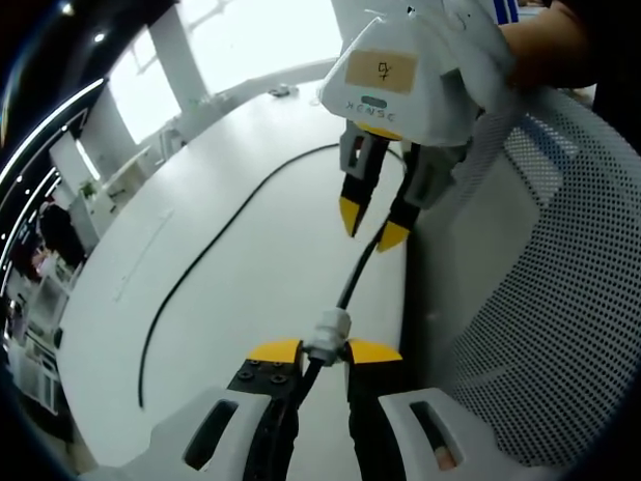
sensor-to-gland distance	10.5 cm
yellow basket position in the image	Not in frame
